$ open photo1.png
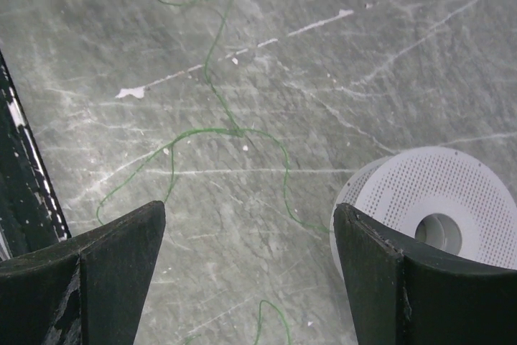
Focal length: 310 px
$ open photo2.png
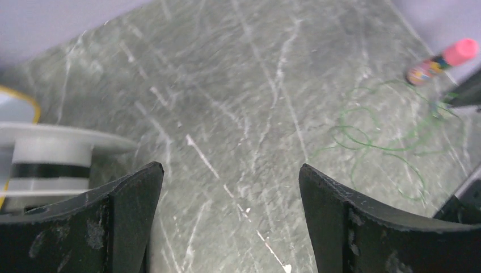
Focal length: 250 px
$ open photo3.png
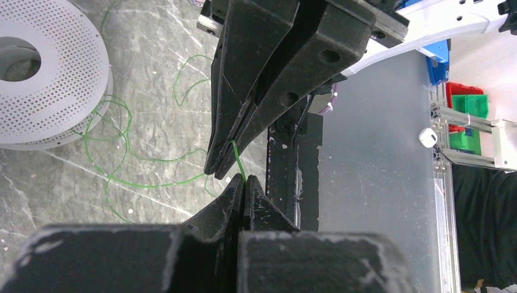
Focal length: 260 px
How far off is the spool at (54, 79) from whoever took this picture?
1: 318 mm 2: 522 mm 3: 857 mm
1
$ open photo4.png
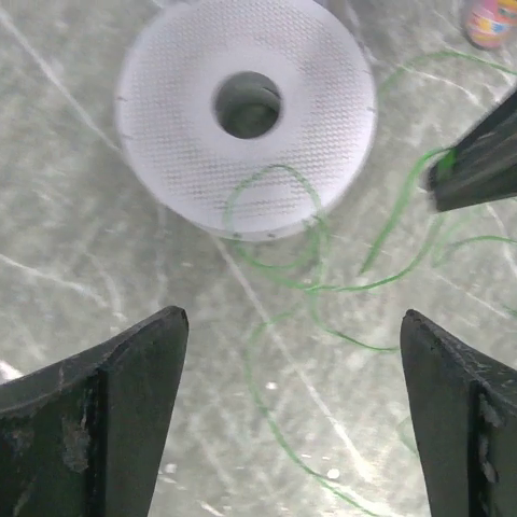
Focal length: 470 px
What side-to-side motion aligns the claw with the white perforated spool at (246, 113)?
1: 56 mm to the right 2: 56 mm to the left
2
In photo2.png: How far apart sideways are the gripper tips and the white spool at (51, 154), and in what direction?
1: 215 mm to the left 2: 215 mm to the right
1
